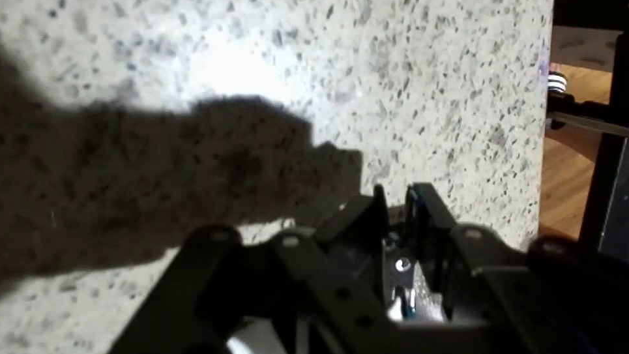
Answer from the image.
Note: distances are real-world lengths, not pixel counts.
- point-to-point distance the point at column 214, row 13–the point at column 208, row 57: 13 millimetres
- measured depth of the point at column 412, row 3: 172 millimetres
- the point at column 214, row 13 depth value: 136 millimetres
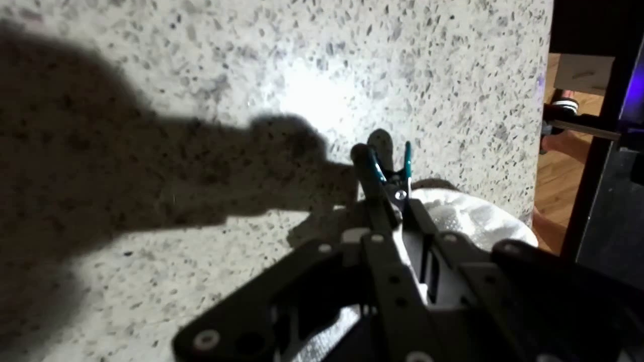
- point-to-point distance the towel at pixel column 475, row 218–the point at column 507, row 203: 52 millimetres
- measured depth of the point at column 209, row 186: 160 millimetres
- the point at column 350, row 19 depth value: 159 millimetres
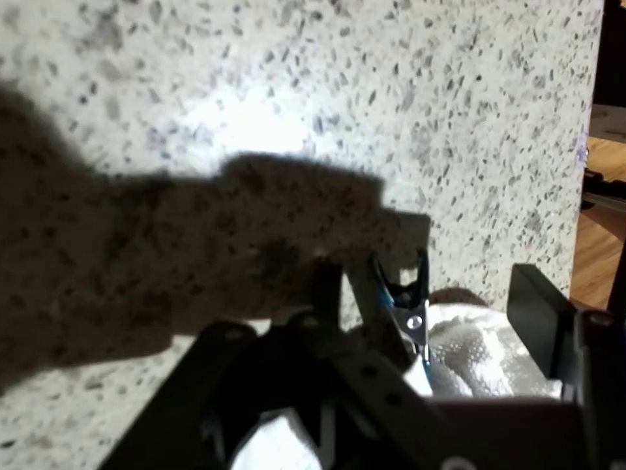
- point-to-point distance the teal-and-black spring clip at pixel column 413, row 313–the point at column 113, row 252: 97 millimetres
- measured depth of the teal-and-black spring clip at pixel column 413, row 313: 166 millimetres
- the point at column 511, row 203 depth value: 202 millimetres
